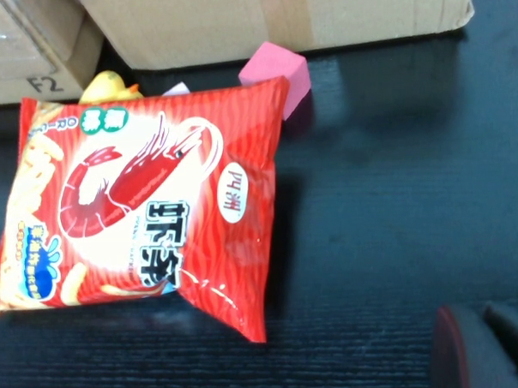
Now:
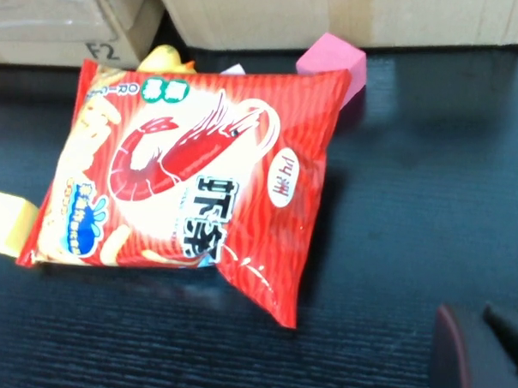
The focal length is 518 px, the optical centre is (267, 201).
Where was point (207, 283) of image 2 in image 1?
[175, 308]
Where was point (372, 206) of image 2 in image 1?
[330, 209]
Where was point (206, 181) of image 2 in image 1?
[156, 206]
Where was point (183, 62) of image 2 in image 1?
[126, 86]
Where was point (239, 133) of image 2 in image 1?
[184, 153]
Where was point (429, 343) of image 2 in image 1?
[399, 341]
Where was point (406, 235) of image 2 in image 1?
[367, 234]
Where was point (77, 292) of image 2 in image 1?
[45, 334]
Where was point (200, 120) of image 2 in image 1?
[143, 146]
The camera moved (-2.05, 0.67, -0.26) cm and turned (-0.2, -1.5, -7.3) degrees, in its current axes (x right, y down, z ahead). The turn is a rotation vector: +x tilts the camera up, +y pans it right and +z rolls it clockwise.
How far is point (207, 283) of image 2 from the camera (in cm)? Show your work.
Match in image 1: (175, 308)
Lens distortion: small
With the camera's turn undone = (175, 308) rotated by (0.2, 1.5, 7.3) degrees = (176, 294)
Parallax in x = 176 - 207 = -31 px
Pixels from centre = 176 - 267 = -91 px
Depth = (focal length * move right - pixels from centre * move ahead) / parallax = (518 * (-2.05) - (-91) * (-0.26)) / (-31) = (-1061.9 - 23.66) / (-31) = -1085.56 / (-31) = 35.0 cm
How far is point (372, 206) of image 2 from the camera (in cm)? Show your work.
Match in image 1: (330, 209)
Lens distortion: small
With the camera's turn undone = (330, 209) rotated by (0.2, 1.5, 7.3) degrees = (342, 216)
Parallax in x = 342 - 372 = -30 px
Pixels from centre = 342 - 267 = 75 px
Depth = (focal length * move right - pixels from centre * move ahead) / parallax = (518 * (-2.05) - 75 * (-0.26)) / (-30) = (-1061.9 - (-19.5)) / (-30) = -1042.4 / (-30) = 34.7 cm
